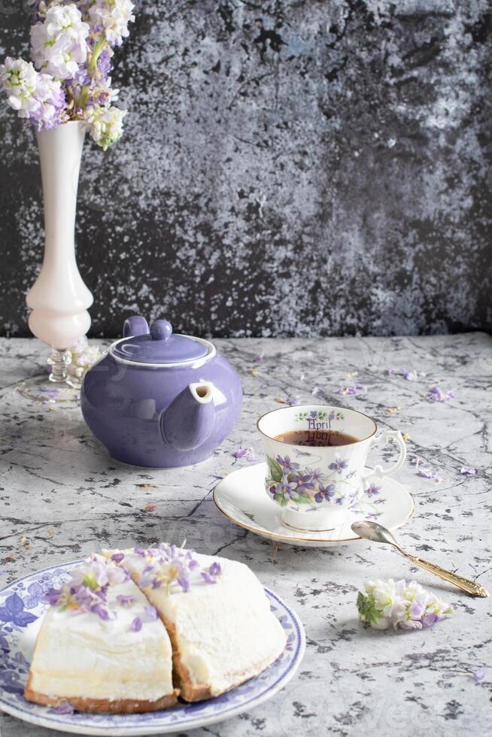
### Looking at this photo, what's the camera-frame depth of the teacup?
1.003 meters.

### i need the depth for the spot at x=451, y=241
1.602 meters.

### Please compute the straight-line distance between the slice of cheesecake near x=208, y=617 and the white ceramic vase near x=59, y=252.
0.572 meters.

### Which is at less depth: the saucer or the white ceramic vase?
The saucer.

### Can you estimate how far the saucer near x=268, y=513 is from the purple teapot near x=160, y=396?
0.138 meters.

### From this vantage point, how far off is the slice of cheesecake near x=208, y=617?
0.838 meters.

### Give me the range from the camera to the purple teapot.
1.113 meters.

